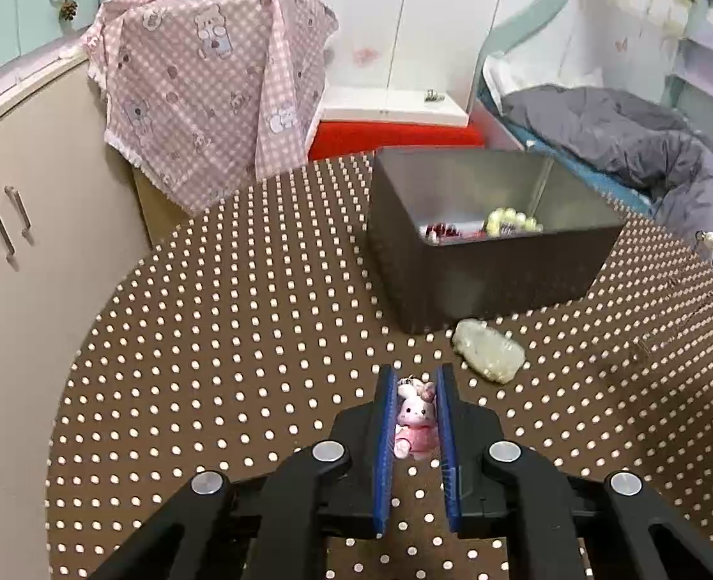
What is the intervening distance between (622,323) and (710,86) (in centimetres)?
203.6

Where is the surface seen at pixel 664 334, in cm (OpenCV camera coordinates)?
(22.3, 3.5, 22.4)

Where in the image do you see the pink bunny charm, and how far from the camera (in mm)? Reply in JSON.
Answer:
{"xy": [414, 417], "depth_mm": 115}

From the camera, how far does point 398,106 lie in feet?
4.436

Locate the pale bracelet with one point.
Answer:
(508, 218)

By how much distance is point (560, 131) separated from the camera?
1.117 meters

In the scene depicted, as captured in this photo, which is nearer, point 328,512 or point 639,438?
point 328,512

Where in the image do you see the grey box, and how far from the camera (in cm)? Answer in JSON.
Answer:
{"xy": [478, 272], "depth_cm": 19.4}

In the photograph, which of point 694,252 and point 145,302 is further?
point 694,252

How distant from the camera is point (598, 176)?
1.009 meters

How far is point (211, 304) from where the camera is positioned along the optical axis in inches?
8.96

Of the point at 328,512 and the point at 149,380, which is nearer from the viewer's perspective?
the point at 328,512

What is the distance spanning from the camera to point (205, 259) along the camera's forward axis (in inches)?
10.04

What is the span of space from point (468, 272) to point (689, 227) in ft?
2.788

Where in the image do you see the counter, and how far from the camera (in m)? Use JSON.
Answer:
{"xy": [223, 343], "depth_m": 0.209}

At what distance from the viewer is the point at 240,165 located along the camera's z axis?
0.931 metres

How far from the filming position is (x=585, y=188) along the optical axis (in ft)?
0.767

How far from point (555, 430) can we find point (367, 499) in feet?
0.497

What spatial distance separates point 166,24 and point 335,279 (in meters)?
0.860

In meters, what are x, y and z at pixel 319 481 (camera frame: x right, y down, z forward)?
(-0.008, 0.037, 0.070)

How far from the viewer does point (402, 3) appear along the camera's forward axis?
1.261 metres
